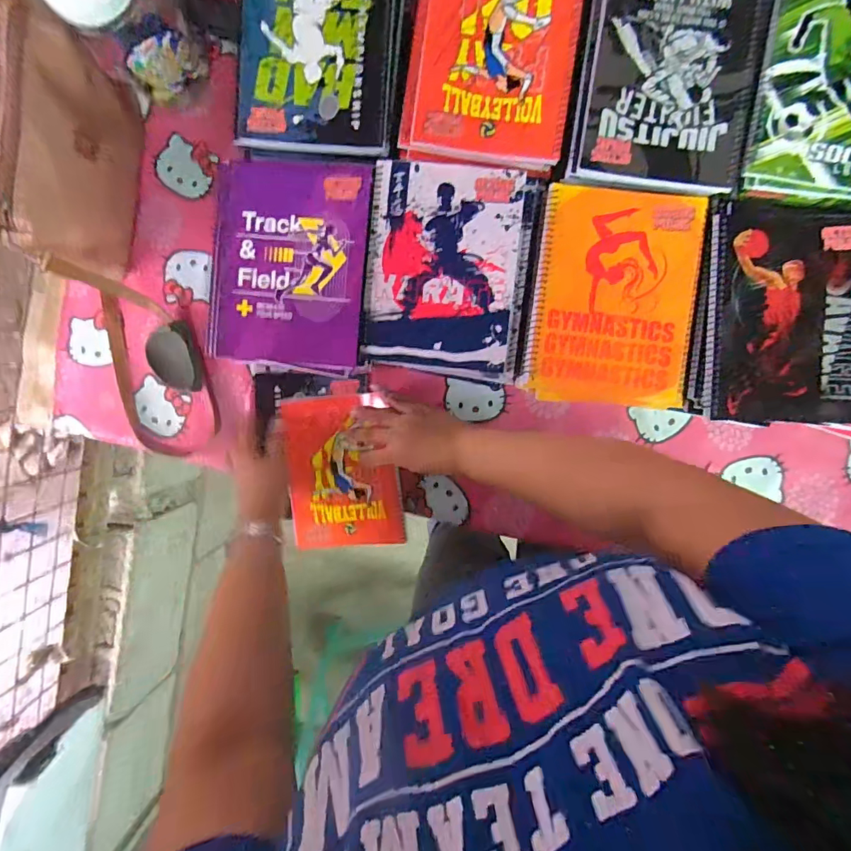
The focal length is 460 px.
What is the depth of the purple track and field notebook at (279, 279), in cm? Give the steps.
Endpoints: (292, 158), (293, 368)
True size ~ 21.2 cm
Size in the image = sqrt((293 - 292)**2 + (368 - 158)**2) = 210 px
Distance = focal length * true size / size in the image = 460 * 21.2 / 210 = 46.4 cm
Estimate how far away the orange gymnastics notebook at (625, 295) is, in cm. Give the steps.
Endpoints: (626, 189), (600, 403)
True size ~ 21.4 cm
Size in the image = sqrt((626 - 600)**2 + (403 - 189)**2) = 216 px
Distance = focal length * true size / size in the image = 460 * 21.4 / 216 = 45.6 cm
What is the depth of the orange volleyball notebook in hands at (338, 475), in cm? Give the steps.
Endpoints: (333, 394), (351, 547)
True size ~ 20.1 cm
Size in the image = sqrt((351 - 333)**2 + (547 - 394)**2) = 154 px
Distance = focal length * true size / size in the image = 460 * 20.1 / 154 = 60.0 cm
